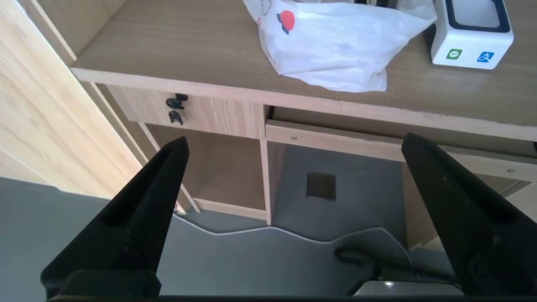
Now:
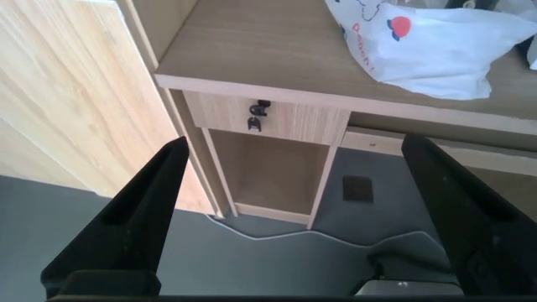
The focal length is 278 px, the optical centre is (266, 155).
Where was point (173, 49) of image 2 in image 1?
[94, 43]
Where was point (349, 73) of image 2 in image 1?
[258, 67]
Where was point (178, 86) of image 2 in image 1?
[98, 80]
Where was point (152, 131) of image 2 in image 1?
[89, 125]
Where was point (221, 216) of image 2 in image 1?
[184, 212]
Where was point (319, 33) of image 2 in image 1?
[239, 28]
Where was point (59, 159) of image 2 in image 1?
[14, 154]
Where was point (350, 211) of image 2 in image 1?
[311, 208]
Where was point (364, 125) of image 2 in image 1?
[283, 118]
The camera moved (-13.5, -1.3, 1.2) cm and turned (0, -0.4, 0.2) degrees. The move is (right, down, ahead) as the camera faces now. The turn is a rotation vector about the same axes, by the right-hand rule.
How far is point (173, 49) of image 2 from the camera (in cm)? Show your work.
Match in image 1: (94, 43)
Lens distortion: small
With the camera's turn undone = (94, 43) rotated by (0, 0.4, -0.2) degrees = (96, 44)
Disparity in x = 96 - 173 = -77 px
Pixels from centre = 96 - 266 = -170 px
Depth = (focal length * move right - pixels from centre * move ahead) / disparity = (278 * (-13.5) - (-170) * 1.2) / (-77) = (-3753 - (-204)) / (-77) = -3549 / (-77) = 46.1 cm
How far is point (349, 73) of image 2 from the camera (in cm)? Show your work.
Match in image 1: (258, 67)
Lens distortion: small
With the camera's turn undone = (258, 67) rotated by (0, 0.4, -0.2) degrees = (260, 67)
Disparity in x = 260 - 349 = -89 px
Pixels from centre = 260 - 266 = -6 px
Depth = (focal length * move right - pixels from centre * move ahead) / disparity = (278 * (-13.5) - (-6) * 1.2) / (-89) = (-3753 - (-7.2)) / (-89) = -3745.8 / (-89) = 42.1 cm
